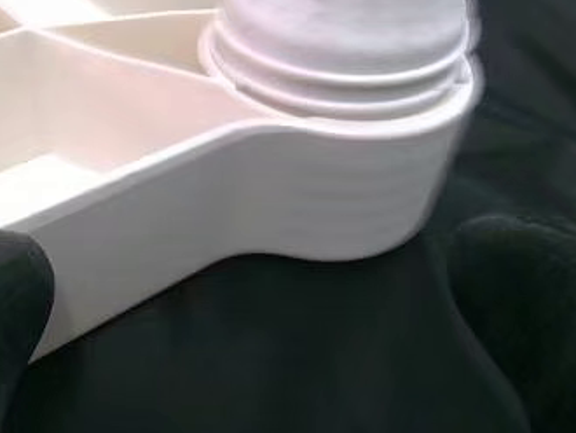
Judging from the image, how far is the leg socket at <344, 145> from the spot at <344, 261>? ~29 mm
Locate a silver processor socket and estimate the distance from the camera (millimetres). Not found
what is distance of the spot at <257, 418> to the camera ~116 mm
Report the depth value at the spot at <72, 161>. ~149 mm
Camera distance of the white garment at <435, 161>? Not visible
